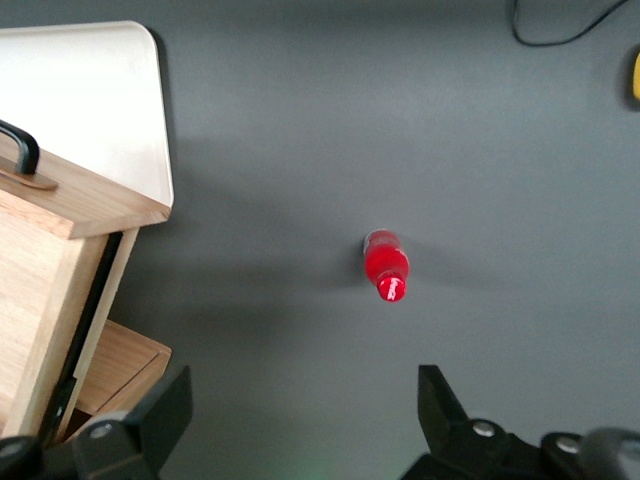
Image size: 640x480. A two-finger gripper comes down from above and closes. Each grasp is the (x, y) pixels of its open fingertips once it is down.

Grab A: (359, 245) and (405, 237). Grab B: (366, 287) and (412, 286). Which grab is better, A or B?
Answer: B

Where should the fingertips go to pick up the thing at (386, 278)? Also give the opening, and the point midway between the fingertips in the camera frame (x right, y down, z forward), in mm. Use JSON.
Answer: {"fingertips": [[356, 282], [422, 271]], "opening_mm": 71, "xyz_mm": [68, 39, 409]}

